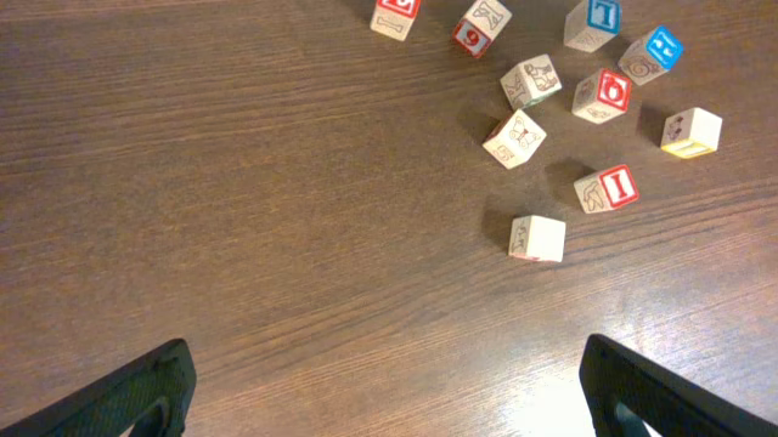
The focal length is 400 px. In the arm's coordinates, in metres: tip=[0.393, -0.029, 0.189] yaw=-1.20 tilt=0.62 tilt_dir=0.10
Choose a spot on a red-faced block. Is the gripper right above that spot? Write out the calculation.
Red-faced block: pixel (603, 91)
Spot straight below the gripper: (337, 301)
Offset right in the image ≈ 0.210 m
Offset up in the image ≈ 0.170 m
Image right, in the arm's axes = (cos(yaw), sin(yaw)) = (cos(-1.20), sin(-1.20)) = (0.362, -0.932)
Image up, in the arm's axes = (-sin(yaw), cos(yaw)) = (0.932, 0.362)
Move = offset right × image right + offset up × image up = 0.210 × (0.362, -0.932) + 0.170 × (0.932, 0.362) = (0.234, -0.134) m
Target = tip + move = (0.393, -0.029) + (0.234, -0.134) = (0.627, -0.163) m
Length of the move = √(0.234² + (-0.134)²) = 0.270 m
Lined up (within 0.02 m)? 0.270 ≥ 0.02, so no
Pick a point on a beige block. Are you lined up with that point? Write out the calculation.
Beige block: pixel (536, 231)
Spot straight below the gripper: (337, 301)
Offset right in the image ≈ 0.145 m
Offset up in the image ≈ 0.053 m
Image right, in the arm's axes = (cos(yaw), sin(yaw)) = (cos(-1.20), sin(-1.20)) = (0.362, -0.932)
Image up, in the arm's axes = (-sin(yaw), cos(yaw)) = (0.932, 0.362)
Move = offset right × image right + offset up × image up = 0.145 × (0.362, -0.932) + 0.053 × (0.932, 0.362) = (0.102, -0.116) m
Target = tip + move = (0.393, -0.029) + (0.102, -0.116) = (0.495, -0.145) m
Length of the move = √(0.102² + (-0.116)²) = 0.154 m
Lined up (within 0.02 m)? 0.154 ≥ 0.02, so no
